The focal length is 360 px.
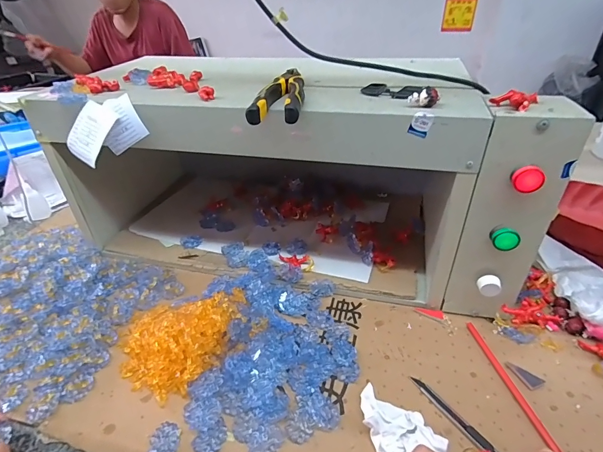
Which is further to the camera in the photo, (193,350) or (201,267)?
(201,267)

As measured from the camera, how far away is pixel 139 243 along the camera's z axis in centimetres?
63.7

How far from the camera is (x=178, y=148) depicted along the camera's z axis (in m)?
0.46

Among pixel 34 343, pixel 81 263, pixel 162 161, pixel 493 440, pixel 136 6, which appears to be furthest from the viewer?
pixel 136 6

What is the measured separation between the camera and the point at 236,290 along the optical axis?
20.18 inches

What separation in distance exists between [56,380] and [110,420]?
93mm

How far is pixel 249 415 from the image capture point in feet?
1.28

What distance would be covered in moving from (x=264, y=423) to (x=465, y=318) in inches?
11.85

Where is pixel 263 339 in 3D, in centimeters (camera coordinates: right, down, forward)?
(-4.9, 14.5, 45.4)

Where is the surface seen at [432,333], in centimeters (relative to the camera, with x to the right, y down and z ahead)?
(17.5, 14.3, 47.8)

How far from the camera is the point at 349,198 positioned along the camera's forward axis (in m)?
0.72

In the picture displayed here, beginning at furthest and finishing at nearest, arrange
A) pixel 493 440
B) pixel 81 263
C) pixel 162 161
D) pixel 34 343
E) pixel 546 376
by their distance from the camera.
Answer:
pixel 162 161 → pixel 81 263 → pixel 34 343 → pixel 546 376 → pixel 493 440

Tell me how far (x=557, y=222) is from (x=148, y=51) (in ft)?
6.19

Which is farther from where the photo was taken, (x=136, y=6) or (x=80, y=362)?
(x=136, y=6)

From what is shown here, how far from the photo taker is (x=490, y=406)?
396 mm

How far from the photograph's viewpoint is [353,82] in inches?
19.02

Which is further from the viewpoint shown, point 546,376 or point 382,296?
point 382,296

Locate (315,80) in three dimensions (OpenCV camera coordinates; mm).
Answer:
(20, -209, 509)

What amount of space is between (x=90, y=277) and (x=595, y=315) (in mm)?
714

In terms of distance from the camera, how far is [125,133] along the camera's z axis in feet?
1.48

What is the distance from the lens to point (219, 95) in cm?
45.4

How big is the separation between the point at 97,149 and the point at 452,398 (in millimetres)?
517

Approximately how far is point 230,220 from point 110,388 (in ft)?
1.11
